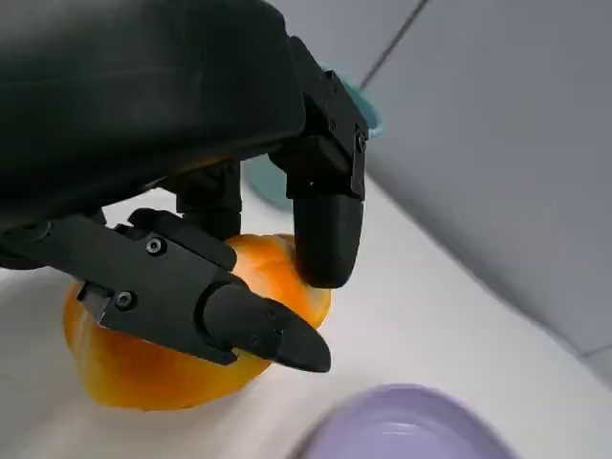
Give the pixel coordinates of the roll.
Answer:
[134,367]

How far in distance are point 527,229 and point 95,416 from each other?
0.355m

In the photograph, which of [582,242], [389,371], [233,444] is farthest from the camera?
[582,242]

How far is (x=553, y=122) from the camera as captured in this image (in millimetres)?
300

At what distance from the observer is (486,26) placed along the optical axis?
0.294 metres

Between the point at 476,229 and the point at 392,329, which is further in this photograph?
the point at 476,229

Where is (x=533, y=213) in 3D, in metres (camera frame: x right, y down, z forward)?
(0.199, -0.016, 0.336)

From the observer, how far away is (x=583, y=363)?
1.204 feet

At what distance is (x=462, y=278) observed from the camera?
1.179 feet

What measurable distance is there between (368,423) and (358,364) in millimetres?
38

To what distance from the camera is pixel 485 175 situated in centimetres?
34.3

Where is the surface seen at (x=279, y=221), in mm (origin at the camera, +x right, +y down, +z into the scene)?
(-24, -7, 290)

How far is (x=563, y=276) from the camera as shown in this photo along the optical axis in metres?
0.346

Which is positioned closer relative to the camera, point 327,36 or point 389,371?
point 389,371

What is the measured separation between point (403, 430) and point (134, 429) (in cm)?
14.5

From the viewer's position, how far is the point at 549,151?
309 millimetres

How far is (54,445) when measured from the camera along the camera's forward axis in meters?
0.148

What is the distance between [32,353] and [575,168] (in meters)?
0.382
